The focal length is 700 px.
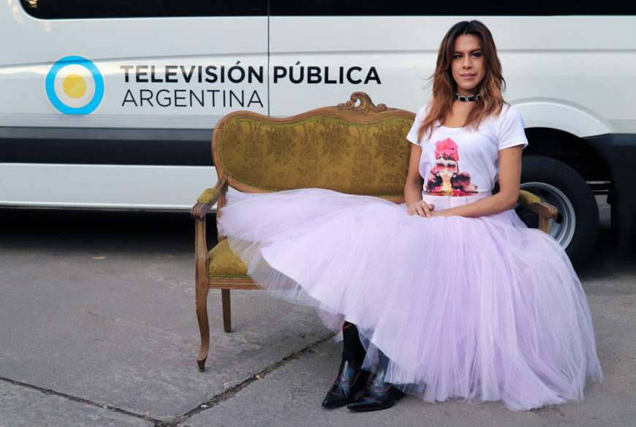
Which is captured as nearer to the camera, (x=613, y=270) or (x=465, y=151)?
(x=465, y=151)

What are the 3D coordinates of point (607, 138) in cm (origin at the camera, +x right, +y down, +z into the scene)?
(169, -44, 408)

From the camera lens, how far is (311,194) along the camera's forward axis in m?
3.20

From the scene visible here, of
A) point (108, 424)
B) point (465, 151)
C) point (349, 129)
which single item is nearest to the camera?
point (108, 424)

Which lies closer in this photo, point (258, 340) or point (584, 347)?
point (584, 347)

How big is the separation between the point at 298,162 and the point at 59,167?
6.22ft

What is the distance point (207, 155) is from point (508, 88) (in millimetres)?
1881

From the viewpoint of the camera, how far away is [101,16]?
4.37 m

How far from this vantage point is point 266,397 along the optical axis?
2.72 m

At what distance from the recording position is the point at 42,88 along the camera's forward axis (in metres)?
4.46

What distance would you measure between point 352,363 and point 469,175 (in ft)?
3.09

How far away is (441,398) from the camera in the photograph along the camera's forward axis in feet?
8.64

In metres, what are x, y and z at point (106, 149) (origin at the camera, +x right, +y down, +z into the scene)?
(-1.35, -0.41, 4.46)

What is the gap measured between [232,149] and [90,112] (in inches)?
58.4

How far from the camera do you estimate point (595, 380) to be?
2875 millimetres

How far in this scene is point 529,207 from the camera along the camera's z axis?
304cm

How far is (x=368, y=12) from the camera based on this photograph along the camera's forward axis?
13.6 feet

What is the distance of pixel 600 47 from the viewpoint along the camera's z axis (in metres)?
4.02

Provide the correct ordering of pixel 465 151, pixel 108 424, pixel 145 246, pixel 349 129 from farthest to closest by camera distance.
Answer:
pixel 145 246
pixel 349 129
pixel 465 151
pixel 108 424

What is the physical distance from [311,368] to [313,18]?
7.18 ft

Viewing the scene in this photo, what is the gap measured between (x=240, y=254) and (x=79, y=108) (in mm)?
2124

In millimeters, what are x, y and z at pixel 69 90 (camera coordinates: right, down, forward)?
(-1575, -782, 4441)

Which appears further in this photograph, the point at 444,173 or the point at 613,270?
the point at 613,270
